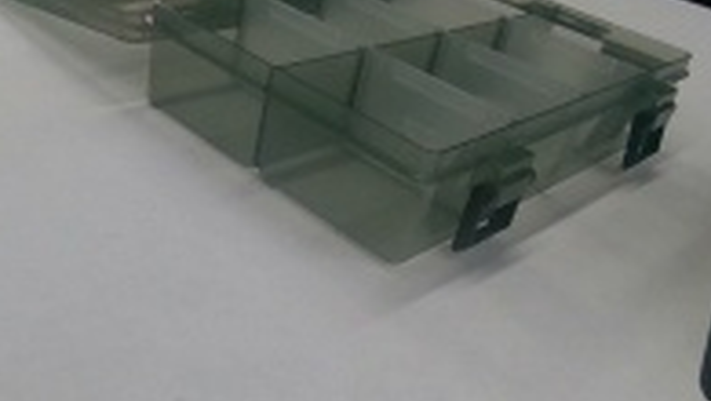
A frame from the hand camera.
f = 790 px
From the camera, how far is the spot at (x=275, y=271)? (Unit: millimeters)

Somewhere near 232 millimeters.

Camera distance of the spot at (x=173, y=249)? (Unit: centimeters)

About 22.8 centimeters from the camera.

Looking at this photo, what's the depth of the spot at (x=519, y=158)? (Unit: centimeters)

Roughly 25.8 centimeters.

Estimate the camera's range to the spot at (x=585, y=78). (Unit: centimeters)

About 34.4 centimeters.

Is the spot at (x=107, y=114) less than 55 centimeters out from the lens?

Yes

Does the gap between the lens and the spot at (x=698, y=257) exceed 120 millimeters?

Yes

